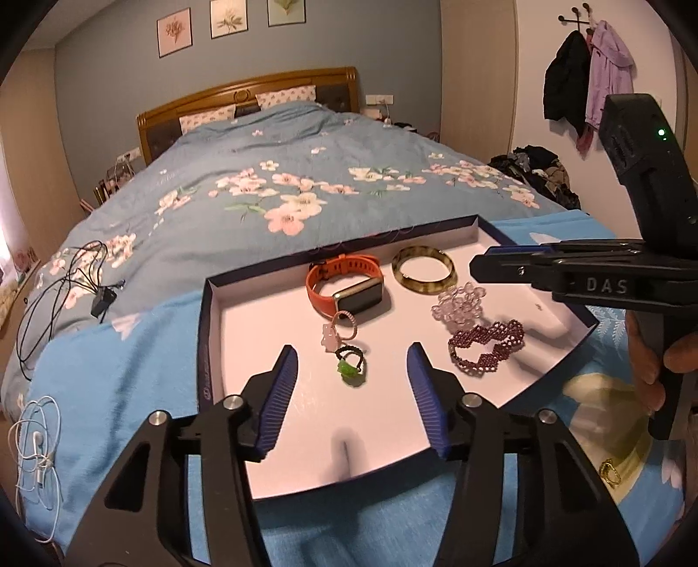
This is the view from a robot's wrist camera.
**Determine whether the spot at [575, 198] or the shallow white-lined tray near [203, 331] is closer to the camera.
A: the spot at [575, 198]
B: the shallow white-lined tray near [203, 331]**
B: the shallow white-lined tray near [203, 331]

**What's the length of the vector from the spot at [272, 148] to the shallow white-lined tray near [203, 331]?
A: 194.3 cm
B: 27.8 cm
C: 53.2 cm
D: 101.7 cm**
D: 101.7 cm

**Estimate depth: the spot at [272, 148].
A: 59.6 cm
B: 22.1 cm
C: 97.9 cm
D: 36.3 cm**
C: 97.9 cm

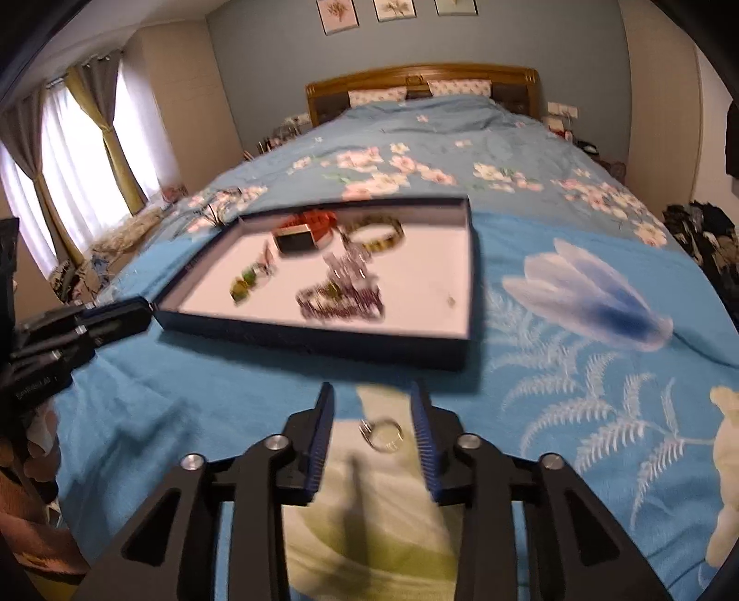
**Determine whether the spot at [172, 220] or the spot at [308, 200] is closer to the camera.
A: the spot at [308, 200]
B: the spot at [172, 220]**
A: the spot at [308, 200]

**What's the length of the vector from the spot at [568, 300] to the spot at [249, 250]?
A: 22.3 cm
B: 78.8 cm
C: 33.9 cm
D: 51.7 cm**
C: 33.9 cm

**Estimate depth: the spot at [345, 213].
A: 30.3 cm
B: 8.5 cm
C: 16.1 cm**
A: 30.3 cm

